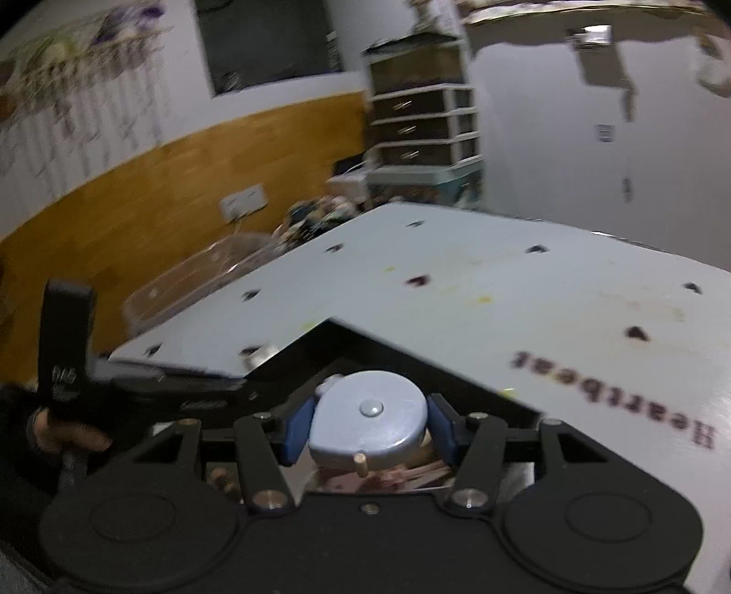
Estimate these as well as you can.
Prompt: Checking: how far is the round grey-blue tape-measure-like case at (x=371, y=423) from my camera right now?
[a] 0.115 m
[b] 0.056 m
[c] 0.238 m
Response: a

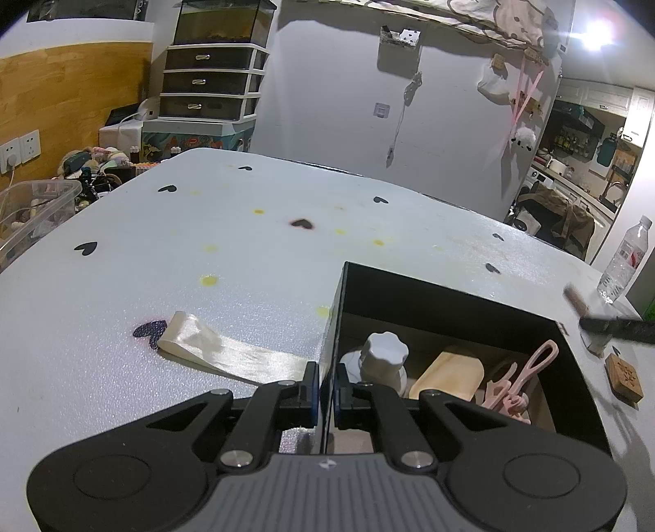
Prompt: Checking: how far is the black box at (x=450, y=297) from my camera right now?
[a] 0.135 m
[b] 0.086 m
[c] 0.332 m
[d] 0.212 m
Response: d

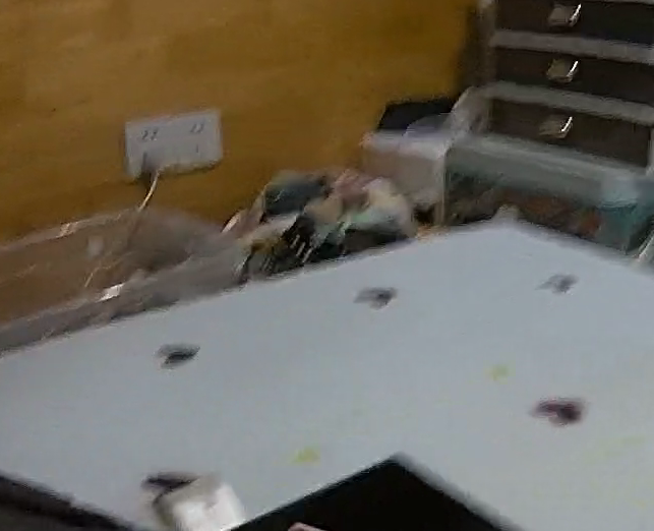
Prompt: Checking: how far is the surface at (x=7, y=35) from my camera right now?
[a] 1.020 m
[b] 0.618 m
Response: a

